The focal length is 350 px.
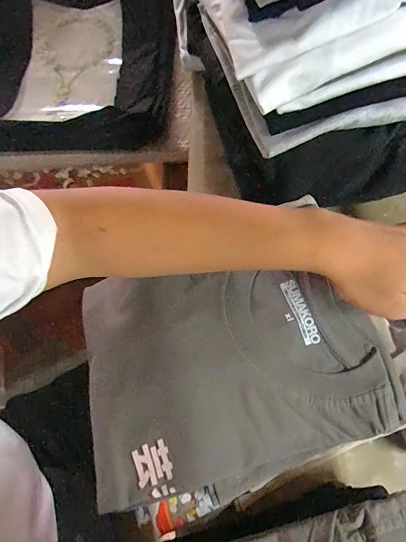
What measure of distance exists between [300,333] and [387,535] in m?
0.151

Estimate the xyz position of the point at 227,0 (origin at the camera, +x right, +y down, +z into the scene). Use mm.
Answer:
(25, -264, 337)

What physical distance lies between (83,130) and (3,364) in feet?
2.478

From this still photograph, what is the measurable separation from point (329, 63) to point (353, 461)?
35.5 cm

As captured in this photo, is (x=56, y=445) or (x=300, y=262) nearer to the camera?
(x=300, y=262)

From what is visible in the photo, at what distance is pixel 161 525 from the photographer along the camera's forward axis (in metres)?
0.279

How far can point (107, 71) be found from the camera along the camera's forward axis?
2.267 feet

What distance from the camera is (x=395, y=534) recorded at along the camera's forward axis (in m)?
0.232

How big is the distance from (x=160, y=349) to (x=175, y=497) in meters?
0.118

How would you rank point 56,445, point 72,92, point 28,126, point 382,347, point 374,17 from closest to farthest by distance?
point 374,17 < point 382,347 < point 56,445 < point 28,126 < point 72,92

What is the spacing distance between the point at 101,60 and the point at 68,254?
0.588 metres

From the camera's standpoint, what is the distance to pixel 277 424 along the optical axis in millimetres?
284

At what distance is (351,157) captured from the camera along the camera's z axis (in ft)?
1.126

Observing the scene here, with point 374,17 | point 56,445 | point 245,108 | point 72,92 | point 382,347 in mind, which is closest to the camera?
point 374,17

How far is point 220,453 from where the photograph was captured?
0.903 feet

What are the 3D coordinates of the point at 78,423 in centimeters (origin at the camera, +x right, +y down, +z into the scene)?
(-16.6, 20.6, 48.4)

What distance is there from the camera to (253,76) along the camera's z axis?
0.285m

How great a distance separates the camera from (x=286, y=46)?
0.272 metres

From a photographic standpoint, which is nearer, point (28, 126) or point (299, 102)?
point (299, 102)

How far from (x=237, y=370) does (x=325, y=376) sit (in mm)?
78

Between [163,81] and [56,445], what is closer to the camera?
[56,445]

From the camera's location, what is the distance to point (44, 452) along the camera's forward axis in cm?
46.7

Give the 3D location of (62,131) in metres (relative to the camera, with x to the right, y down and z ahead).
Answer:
(-0.227, -0.226, 0.581)
